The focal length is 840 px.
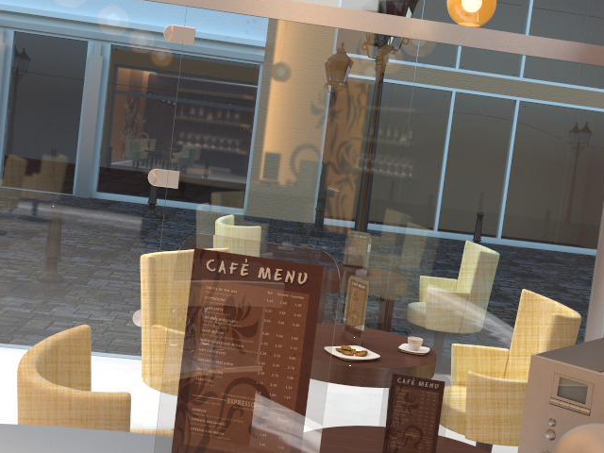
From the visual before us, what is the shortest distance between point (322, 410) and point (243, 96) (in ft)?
15.7

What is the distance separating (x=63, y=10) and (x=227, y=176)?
1.56 m

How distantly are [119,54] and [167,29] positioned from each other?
0.37m

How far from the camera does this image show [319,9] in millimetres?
5840

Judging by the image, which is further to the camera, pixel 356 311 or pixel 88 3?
pixel 88 3

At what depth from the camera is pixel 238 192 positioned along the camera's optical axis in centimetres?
597

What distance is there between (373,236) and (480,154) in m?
0.99

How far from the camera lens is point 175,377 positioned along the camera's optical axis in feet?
4.34

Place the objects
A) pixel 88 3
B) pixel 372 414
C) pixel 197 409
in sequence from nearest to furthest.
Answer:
pixel 197 409 < pixel 372 414 < pixel 88 3

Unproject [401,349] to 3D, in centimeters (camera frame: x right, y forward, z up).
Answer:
(51, 423, -62)

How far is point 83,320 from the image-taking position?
19.8 ft

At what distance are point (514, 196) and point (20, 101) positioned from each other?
353 centimetres

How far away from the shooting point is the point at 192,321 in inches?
51.5

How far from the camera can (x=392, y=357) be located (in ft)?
13.5

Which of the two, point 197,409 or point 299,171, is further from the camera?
point 299,171

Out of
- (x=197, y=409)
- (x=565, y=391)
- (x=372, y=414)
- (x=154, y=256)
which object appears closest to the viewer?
(x=565, y=391)

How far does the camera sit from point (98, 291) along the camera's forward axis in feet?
19.7

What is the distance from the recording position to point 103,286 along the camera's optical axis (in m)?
6.01

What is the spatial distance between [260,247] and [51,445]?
545mm

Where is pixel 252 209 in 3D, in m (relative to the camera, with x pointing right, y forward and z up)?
(-0.35, 5.98, 0.12)

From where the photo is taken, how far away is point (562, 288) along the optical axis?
611cm

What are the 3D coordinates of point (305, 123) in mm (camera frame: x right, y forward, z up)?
(26, 5932, 732)

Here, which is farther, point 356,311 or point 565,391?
point 356,311
